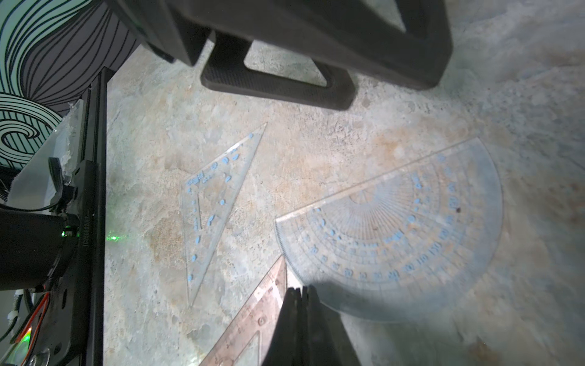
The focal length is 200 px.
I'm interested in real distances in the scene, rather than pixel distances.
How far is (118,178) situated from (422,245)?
28.4 centimetres

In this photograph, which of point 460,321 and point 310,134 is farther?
point 310,134

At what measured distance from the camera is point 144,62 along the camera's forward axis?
287 mm

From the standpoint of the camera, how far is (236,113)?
16.5 centimetres

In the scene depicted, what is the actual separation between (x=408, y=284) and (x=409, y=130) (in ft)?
0.211

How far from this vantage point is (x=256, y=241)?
0.403ft

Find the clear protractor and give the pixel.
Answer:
[395, 228]

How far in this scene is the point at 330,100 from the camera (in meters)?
0.115

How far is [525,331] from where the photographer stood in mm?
67

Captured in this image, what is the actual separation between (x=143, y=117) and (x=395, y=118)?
0.268 m

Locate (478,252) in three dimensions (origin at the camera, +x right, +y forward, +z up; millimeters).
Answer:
(68, 77, -25)

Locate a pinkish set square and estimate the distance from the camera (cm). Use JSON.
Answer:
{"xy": [250, 319], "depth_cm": 11.0}

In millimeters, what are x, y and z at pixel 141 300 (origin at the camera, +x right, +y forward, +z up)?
(-117, 154, -84)

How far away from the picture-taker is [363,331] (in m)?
0.086

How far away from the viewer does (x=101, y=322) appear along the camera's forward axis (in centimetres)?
16.9

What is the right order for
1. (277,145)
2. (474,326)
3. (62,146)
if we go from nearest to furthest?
(474,326) → (277,145) → (62,146)

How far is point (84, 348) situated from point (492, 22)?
0.333 metres

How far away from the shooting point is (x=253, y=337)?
107 mm

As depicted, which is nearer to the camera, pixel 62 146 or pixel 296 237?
pixel 296 237
